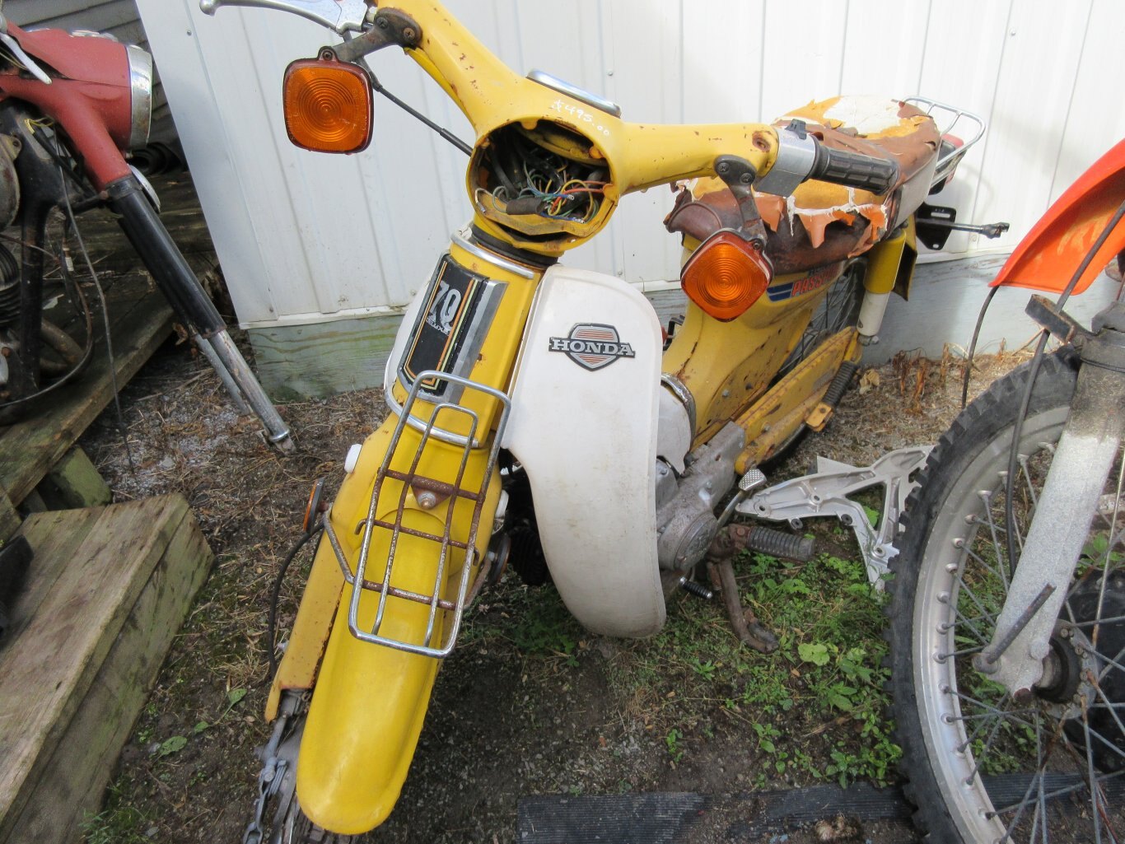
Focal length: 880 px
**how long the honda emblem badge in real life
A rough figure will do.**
Approx. 4 inches

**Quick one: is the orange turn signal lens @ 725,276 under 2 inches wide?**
Nope

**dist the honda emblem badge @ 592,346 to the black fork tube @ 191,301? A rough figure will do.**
Approx. 39 inches

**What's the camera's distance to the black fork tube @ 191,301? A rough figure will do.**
Approx. 66 inches

